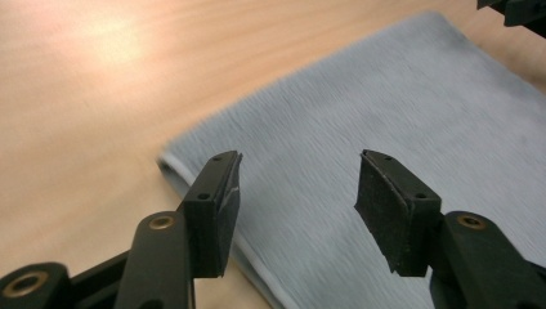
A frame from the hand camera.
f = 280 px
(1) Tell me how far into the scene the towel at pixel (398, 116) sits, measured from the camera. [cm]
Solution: About 22.8cm.
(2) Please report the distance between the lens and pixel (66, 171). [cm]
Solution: The depth is 14.4cm.
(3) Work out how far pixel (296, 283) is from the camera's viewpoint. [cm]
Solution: 14.2cm, roughly.
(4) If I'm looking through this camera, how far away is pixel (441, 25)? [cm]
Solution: Roughly 33.5cm.
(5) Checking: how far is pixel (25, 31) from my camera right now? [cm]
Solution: It's roughly 18.9cm from the lens.
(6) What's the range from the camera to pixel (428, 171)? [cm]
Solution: The depth is 20.8cm.
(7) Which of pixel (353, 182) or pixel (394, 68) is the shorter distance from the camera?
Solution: It looks like pixel (353, 182) is nearer.
